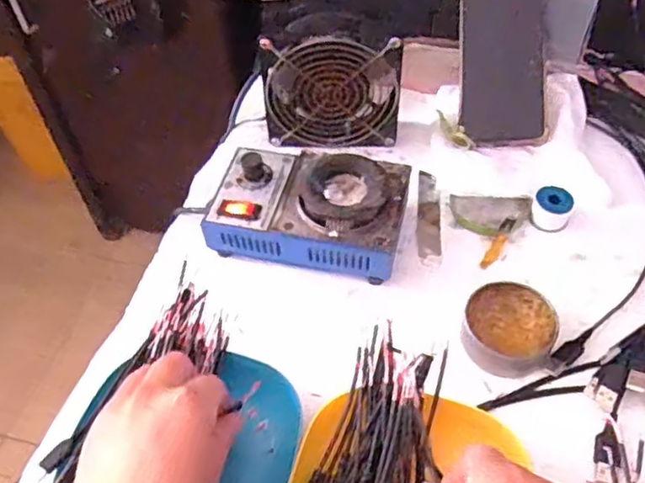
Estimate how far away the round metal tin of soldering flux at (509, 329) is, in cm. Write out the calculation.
Edge pixels: (460, 331), (559, 330)
Physical size ≈ 7.0 cm
Size in pixels = √((559 − 460)² + (331 − 330)²) = 99 px
Focal length ≈ 650 px
Distance = focal length × physical size ÷ size in pixels = 650 × 7.0 ÷ 99 = 46.0 cm
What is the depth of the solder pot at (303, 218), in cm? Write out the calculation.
Edge pixels: (215, 192), (400, 226)
Physical size ≈ 15.0 cm
Size in pixels = √((400 − 215)² + (226 − 192)²) = 188 px
Distance = focal length × physical size ÷ size in pixels = 650 × 15.0 ÷ 188 = 51.9 cm
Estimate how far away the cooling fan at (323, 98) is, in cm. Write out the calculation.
Edge pixels: (264, 91), (399, 91)
Physical size ≈ 11.8 cm
Size in pixels = 399 − 264 = 135 px
Distance = focal length × physical size ÷ size in pixels = 650 × 11.8 ÷ 135 = 56.8 cm
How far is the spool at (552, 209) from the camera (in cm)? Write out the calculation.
Edge pixels: (551, 185), (551, 232)
Physical size ≈ 3.8 cm
Size in pixels = 232 − 185 = 47 px
Distance = focal length × physical size ÷ size in pixels = 650 × 3.8 ÷ 47 = 52.6 cm
